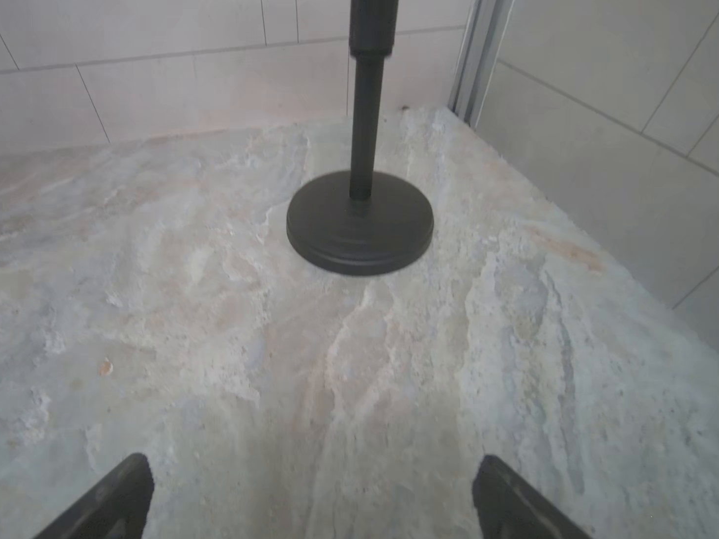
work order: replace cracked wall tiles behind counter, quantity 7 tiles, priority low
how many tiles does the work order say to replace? the work order says to replace 7 tiles.
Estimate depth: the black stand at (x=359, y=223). ~0.249 m
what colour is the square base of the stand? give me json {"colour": "black", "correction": "the base is round, not square"}
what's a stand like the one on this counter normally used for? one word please holding
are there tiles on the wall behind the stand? yes, the wall is tiled
